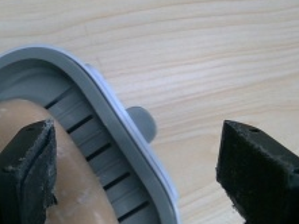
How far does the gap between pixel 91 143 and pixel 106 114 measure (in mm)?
19

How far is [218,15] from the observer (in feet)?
0.863

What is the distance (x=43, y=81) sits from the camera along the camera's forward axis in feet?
0.464

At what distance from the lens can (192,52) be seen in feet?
0.787

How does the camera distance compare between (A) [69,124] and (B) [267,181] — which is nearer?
(B) [267,181]

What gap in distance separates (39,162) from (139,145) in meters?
0.061

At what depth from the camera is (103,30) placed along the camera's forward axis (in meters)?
0.215

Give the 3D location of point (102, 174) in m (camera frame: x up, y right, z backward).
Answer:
(-0.030, -0.023, -0.139)

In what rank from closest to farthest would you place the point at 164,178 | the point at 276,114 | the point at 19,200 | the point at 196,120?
the point at 19,200 → the point at 164,178 → the point at 196,120 → the point at 276,114

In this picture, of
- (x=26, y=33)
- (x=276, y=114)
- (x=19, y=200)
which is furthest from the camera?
(x=276, y=114)

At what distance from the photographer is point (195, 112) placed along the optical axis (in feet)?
0.732

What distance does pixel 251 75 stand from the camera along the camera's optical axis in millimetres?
256

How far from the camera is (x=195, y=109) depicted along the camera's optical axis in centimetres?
22.4

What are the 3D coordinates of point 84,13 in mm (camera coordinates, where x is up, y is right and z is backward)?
(72, -48, -214)

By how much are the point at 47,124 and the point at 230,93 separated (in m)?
0.180

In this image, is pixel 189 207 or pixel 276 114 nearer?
pixel 189 207

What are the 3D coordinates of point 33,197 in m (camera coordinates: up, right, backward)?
(-0.022, -0.030, -0.071)

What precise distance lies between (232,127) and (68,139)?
70mm

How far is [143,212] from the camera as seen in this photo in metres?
0.138

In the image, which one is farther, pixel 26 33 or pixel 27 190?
pixel 26 33

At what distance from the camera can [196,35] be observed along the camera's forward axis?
0.810ft

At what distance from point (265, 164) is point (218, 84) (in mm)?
166

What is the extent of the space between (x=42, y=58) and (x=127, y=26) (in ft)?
0.347
